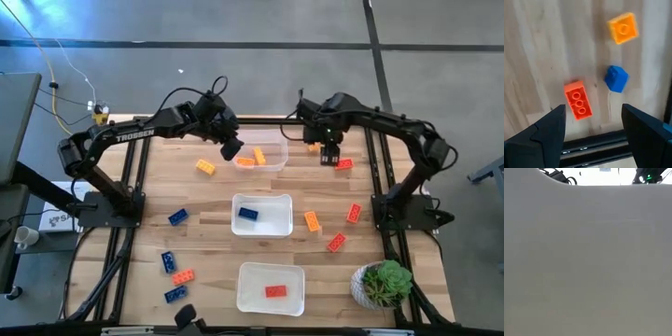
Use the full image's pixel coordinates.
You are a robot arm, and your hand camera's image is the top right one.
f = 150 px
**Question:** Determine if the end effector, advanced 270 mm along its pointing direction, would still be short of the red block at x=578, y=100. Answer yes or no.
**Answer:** no

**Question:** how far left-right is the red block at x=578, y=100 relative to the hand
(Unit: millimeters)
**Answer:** left: 14 mm

